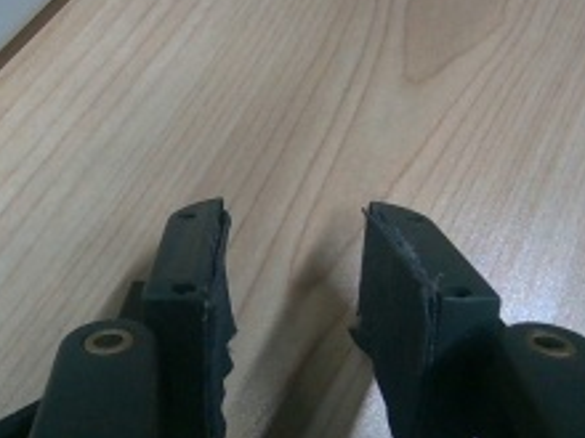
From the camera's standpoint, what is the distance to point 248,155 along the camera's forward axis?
12.4 cm

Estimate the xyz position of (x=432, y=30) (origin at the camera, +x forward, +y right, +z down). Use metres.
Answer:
(0.147, 0.034, -0.046)

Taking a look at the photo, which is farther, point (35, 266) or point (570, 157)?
point (570, 157)

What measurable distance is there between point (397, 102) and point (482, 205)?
0.100 ft

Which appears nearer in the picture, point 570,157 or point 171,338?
point 171,338

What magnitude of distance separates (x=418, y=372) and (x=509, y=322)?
4.8 centimetres

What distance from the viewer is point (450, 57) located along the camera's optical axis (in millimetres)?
144

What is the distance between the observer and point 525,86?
14.3 centimetres

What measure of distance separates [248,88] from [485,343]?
0.266 ft

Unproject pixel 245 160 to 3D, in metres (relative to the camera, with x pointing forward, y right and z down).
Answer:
(0.123, -0.010, -0.012)

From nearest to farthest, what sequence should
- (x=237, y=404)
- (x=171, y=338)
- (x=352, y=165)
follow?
1. (x=171, y=338)
2. (x=237, y=404)
3. (x=352, y=165)

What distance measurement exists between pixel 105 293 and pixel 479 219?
0.256 ft

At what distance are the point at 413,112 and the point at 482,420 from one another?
78mm

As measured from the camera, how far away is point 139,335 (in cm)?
6.8

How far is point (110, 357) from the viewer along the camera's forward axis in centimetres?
6.4

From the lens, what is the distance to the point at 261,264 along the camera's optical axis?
0.373 ft

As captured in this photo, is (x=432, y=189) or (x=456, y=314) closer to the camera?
(x=456, y=314)

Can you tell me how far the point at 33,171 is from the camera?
0.116 m

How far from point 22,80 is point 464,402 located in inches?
4.34

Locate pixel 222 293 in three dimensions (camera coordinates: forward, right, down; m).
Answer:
(0.082, -0.010, 0.011)

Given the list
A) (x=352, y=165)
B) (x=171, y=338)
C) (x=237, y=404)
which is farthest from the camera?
(x=352, y=165)

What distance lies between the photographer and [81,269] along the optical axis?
0.355ft

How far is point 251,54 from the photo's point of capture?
0.447ft
